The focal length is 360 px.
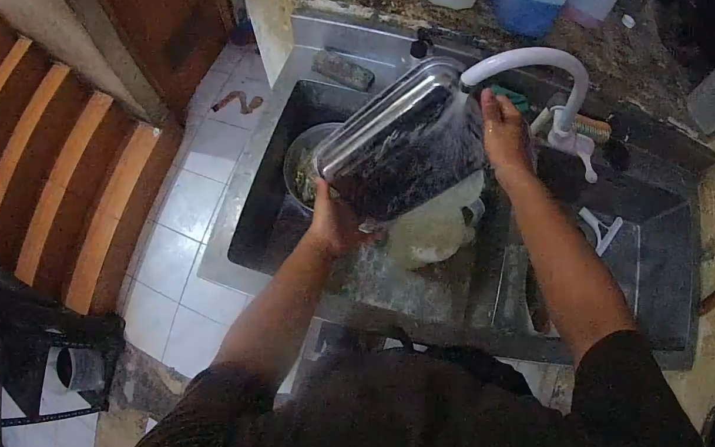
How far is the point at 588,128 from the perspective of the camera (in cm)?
68.4

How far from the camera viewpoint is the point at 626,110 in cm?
63.6

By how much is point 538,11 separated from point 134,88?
163.9 cm

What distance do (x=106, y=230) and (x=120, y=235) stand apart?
77mm

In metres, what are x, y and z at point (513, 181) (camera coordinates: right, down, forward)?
(0.200, -0.052, 0.433)

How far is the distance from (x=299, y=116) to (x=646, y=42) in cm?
93.4

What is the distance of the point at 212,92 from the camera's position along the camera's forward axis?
1664 millimetres

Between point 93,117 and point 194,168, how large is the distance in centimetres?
57.7

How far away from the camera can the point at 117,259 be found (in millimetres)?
1402

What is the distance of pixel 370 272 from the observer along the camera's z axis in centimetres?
86.9

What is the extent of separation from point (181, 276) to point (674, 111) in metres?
1.866

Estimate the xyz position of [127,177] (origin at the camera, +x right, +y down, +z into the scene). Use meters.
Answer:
(-1.066, -0.181, 1.411)

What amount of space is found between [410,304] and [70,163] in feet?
4.919

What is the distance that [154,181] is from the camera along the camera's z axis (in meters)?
1.533

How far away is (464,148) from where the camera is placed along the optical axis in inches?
19.71

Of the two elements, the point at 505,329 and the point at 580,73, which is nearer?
the point at 580,73

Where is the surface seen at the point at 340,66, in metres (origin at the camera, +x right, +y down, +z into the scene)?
(-0.042, -0.337, 0.727)

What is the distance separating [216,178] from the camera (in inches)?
64.93

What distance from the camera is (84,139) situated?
48.07 inches
